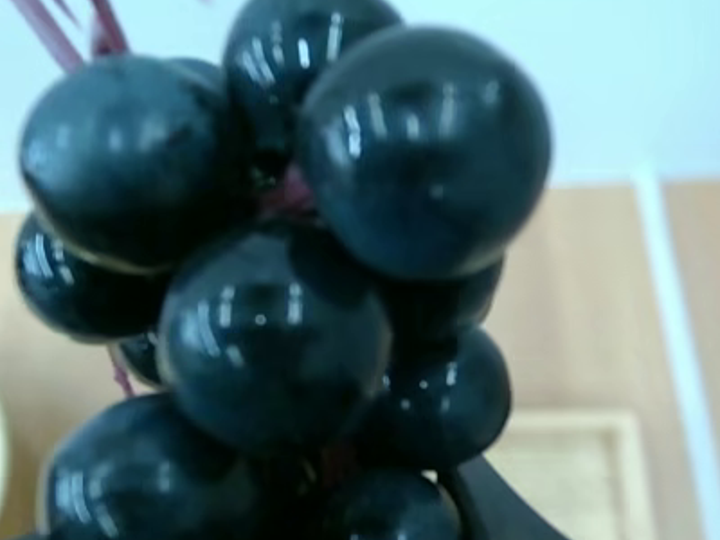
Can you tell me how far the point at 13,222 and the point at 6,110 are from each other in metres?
0.12

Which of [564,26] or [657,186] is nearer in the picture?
[564,26]

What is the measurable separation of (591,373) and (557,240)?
0.09m

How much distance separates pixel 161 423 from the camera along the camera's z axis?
7.2 centimetres

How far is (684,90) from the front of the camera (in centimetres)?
34.1

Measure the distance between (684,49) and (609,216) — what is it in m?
0.12

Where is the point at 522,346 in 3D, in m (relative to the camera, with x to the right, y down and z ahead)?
(0.091, 0.043, 0.383)

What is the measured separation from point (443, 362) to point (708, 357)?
1.090ft

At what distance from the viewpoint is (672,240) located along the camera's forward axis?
1.321 ft

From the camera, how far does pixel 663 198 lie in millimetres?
416

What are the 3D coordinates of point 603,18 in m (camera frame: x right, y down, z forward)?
(0.109, -0.113, 0.307)

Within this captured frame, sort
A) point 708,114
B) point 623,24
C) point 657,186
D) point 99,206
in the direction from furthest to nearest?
point 657,186
point 708,114
point 623,24
point 99,206

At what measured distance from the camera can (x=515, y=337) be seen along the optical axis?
386 millimetres

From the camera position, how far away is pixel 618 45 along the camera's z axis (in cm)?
32.0

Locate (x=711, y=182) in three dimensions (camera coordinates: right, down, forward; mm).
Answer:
(217, -54, 416)

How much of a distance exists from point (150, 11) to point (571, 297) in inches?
10.34

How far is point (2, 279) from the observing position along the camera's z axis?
1.513 ft

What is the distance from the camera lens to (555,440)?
0.34m

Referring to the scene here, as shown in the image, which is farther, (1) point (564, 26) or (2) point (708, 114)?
(2) point (708, 114)

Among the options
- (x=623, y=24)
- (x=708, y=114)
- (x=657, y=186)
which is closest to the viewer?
(x=623, y=24)

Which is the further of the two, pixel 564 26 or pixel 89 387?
pixel 89 387

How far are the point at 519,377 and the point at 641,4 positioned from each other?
194 millimetres

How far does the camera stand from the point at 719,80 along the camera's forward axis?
33.3cm
